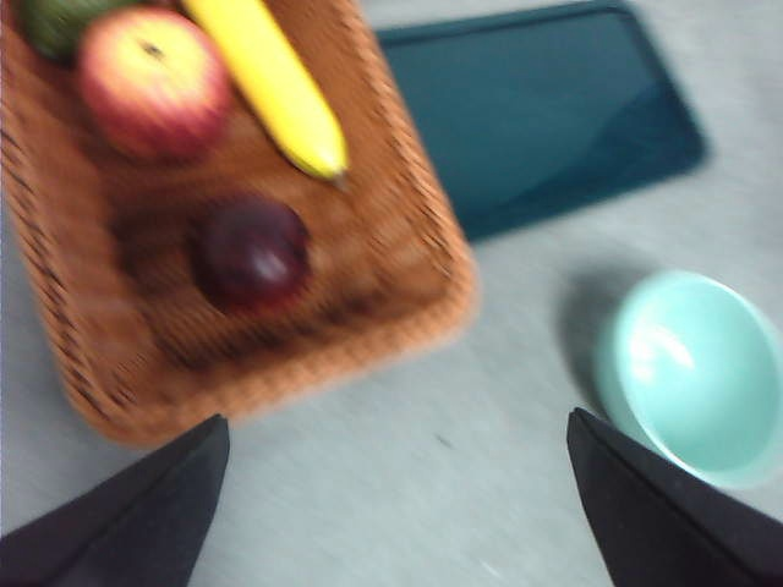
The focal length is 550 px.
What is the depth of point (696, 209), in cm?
43.3
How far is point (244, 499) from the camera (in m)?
0.291
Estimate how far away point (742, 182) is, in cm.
45.5
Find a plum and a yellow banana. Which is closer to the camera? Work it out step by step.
Plum: at (253, 253), depth: about 25.6 cm
Yellow banana: at (268, 80), depth: about 30.2 cm
Comparison: 25.6 < 30.2
Answer: plum
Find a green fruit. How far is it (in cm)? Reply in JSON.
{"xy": [63, 18], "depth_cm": 27.5}
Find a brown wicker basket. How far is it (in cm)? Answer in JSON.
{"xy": [428, 294], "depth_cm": 29.8}
